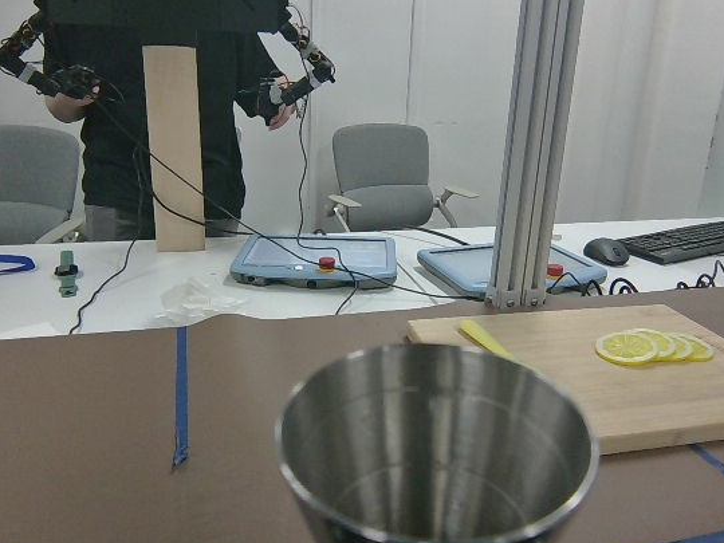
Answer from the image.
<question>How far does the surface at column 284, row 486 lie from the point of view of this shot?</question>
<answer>About 44.6 cm from the camera.</answer>
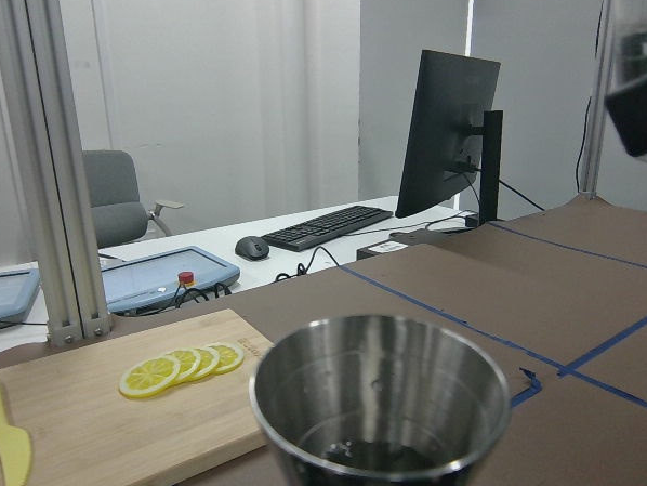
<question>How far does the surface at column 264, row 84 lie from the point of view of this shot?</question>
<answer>About 276.4 cm from the camera.</answer>
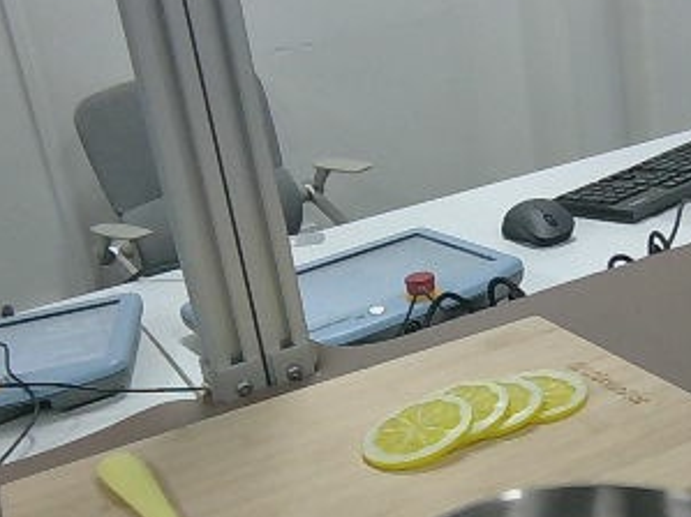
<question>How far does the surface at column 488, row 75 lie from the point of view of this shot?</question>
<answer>About 287.0 cm from the camera.</answer>
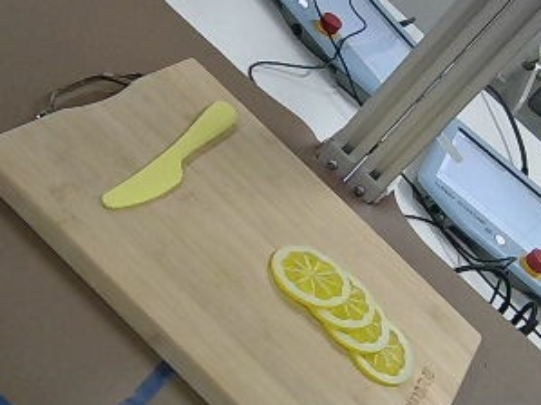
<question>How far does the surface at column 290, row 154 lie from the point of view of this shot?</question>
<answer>About 67.4 cm from the camera.</answer>
